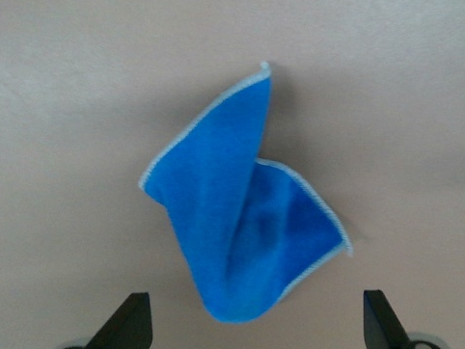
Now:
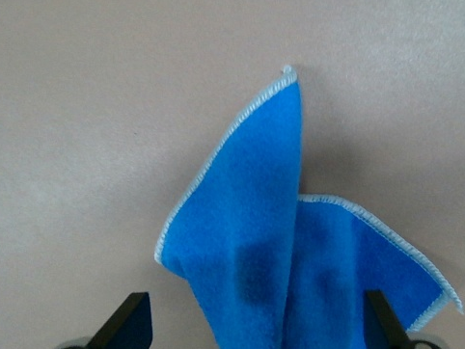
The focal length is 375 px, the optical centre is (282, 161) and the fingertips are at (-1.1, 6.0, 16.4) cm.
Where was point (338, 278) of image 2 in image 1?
[272, 221]
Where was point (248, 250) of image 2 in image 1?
[215, 193]
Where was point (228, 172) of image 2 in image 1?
[208, 135]
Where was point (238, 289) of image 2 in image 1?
[203, 218]
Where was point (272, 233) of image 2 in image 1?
[233, 185]
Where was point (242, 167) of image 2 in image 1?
[219, 134]
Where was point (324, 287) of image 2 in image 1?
[262, 225]
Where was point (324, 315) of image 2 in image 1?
[259, 244]
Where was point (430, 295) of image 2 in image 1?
[333, 242]
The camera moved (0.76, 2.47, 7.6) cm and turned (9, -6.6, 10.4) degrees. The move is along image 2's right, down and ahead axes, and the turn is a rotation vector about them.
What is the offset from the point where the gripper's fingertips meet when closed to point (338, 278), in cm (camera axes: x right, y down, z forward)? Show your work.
In image 1: (272, 221)
Lens distortion: small
With the camera's turn undone = (272, 221) rotated by (-9, 6.6, -10.4) degrees = (333, 281)
Disparity in x = 333 - 338 = -5 px, too small to triangulate
Depth by eye ~ 20.4 cm
Right of the camera = (x - centre x) * depth / focal length = (338 - 282) * 20.4 / 375 = 3.0 cm
Down from the camera = (y - centre y) * depth / focal length = (278 - 161) * 20.4 / 375 = 6.4 cm
From the fingertips = (right, down, depth) - fingertips = (3.0, 6.4, 20.4) - (-1.1, 6.0, 16.4) = (4.1, 0.4, 4.0) cm
If I closed now, would that point be between the fingertips? no
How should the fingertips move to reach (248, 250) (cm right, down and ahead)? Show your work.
In image 1: (215, 193)
Lens distortion: small
With the camera's turn undone = (215, 193) rotated by (-9, 6.6, -10.4) degrees = (270, 261)
Disparity in x = 270 - 248 = 22 px
Pixels from centre = 270 - 282 = -12 px
Depth = (focal length * move right - pixels from centre * move ahead) / disparity = (375 * 0.76 - (-12) * 7.6) / 22 = (285 - (-91.2)) / 22 = 376.2 / 22 = 17.1 cm
Right of the camera = (x - centre x) * depth / focal length = (248 - 282) * 17.1 / 375 = -1.6 cm
Down from the camera = (y - centre y) * depth / focal length = (250 - 161) * 17.1 / 375 = 4.1 cm
From the fingertips = (right, down, depth) - fingertips = (-1.6, 4.1, 17.1) - (-1.1, 6.0, 16.4) = (-0.5, -1.9, 0.7) cm
If I closed now, would that point be between the fingertips? no
